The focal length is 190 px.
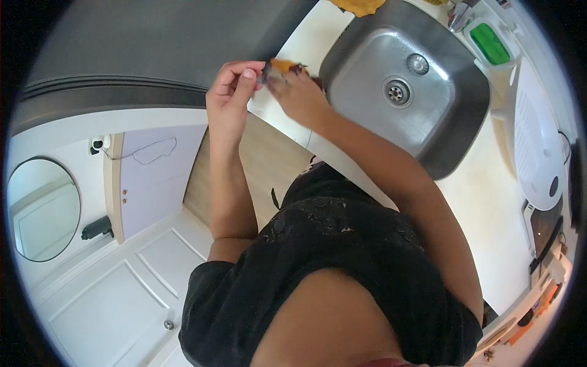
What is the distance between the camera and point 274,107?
373mm

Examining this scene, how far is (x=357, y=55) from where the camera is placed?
444mm

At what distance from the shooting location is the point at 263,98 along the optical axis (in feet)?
1.22

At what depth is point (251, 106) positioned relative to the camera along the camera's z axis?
38.7 centimetres

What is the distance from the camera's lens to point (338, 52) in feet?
1.44

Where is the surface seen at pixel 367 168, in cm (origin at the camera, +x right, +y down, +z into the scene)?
(12.1, -2.9, 29.9)

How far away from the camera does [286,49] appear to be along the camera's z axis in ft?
1.07

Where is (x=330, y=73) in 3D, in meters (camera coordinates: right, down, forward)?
(0.102, -0.324, 0.466)

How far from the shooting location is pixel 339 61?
1.490 feet

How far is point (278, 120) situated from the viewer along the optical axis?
0.38m

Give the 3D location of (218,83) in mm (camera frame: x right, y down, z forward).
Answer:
(-91, -122, 186)

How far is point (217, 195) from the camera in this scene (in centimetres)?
27.4
